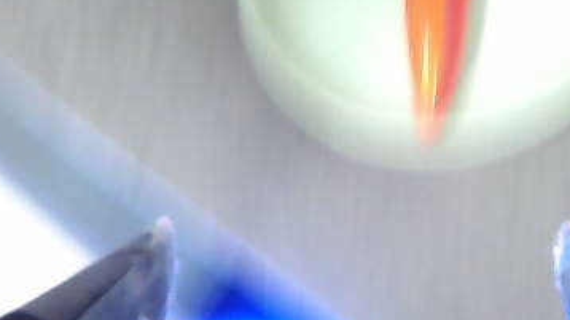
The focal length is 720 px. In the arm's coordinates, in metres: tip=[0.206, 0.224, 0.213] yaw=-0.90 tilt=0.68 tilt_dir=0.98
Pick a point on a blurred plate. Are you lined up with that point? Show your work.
Blurred plate: at (548, 13)
Going straight down, the gripper lands at: (471, 282)
Offset right in the image ~ 0.041 m
Offset up in the image ~ 0.122 m
Image right, in the arm's axes = (cos(yaw), sin(yaw)) = (cos(-0.90), sin(-0.90)) = (0.622, -0.783)
Image up, in the arm's axes = (-sin(yaw), cos(yaw)) = (0.783, 0.622)
Move = offset right * image right + offset up * image up = 0.041 * (0.622, -0.783) + 0.122 * (0.783, 0.622) = (0.121, 0.044) m
Target = tip + move = (0.206, 0.224) + (0.121, 0.044) = (0.327, 0.268) m
Length of the move = sqrt(0.121**2 + 0.044**2) = 0.129 m
Lined up (within 0.02 m)? 0.129 >= 0.02, so no
